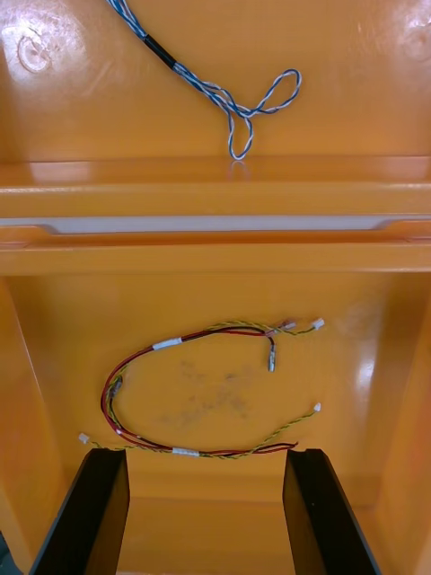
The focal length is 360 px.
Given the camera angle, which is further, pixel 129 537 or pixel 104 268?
pixel 129 537

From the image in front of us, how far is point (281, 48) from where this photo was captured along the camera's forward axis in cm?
18.4

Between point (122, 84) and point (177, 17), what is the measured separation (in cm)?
4.4

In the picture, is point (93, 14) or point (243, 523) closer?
point (93, 14)

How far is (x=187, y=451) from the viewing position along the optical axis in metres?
0.314

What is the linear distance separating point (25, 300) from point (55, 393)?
8.7 cm

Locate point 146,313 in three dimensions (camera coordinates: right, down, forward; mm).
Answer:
(-44, 19, 257)

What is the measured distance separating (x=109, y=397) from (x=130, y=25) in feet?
0.833

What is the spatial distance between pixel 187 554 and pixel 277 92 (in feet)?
1.187

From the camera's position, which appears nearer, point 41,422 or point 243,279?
point 243,279

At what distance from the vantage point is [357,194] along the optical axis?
0.508ft

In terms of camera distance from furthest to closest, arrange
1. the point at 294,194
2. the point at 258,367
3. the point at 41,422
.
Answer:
the point at 41,422 > the point at 258,367 > the point at 294,194

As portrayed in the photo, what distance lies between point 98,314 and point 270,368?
0.135 metres

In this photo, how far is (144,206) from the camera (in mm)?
161

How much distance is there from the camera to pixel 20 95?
0.201 metres

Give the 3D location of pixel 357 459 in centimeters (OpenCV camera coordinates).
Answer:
(13.3, 15.2, 31.0)

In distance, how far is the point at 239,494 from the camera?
0.338 metres

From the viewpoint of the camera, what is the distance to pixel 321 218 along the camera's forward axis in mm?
166

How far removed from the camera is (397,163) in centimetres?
18.8

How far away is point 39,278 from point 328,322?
0.209 m

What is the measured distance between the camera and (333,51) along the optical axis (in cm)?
18.3

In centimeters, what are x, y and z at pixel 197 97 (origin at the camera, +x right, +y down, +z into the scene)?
(-0.6, -10.5, 19.6)

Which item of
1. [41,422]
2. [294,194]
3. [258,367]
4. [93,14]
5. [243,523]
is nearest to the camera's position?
[294,194]
